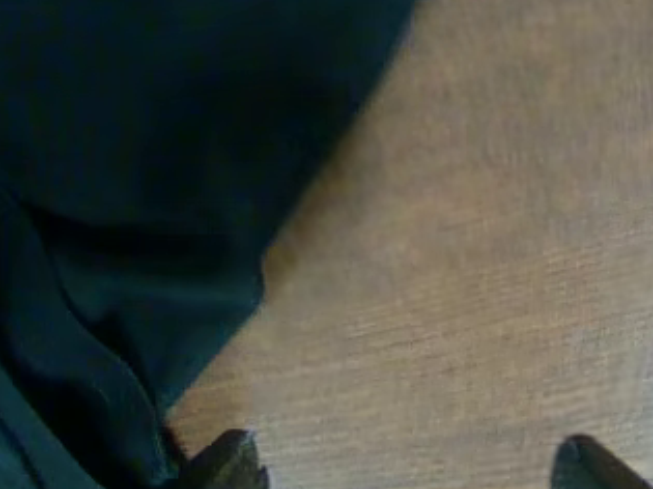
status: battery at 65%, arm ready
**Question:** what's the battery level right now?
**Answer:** 65%

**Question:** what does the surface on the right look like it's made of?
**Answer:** wood, or something wood-look

**Question:** What is the distance between the camera and point (287,239) in m?
**Answer:** I'd say 0.191 m.

**Question:** Camera-wise, point (645,162) or point (121,77), which is closer?
**Answer:** Should be point (645,162).

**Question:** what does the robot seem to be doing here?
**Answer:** it seems to be handling or folding a piece of dark fabric on a flat surface.

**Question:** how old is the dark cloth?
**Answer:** i can't tell its age from the photo.

**Question:** Which lies at a shorter distance from the camera: point (595,293) or the shirt near (59,405)?
**Answer:** Point (595,293) is nearer.

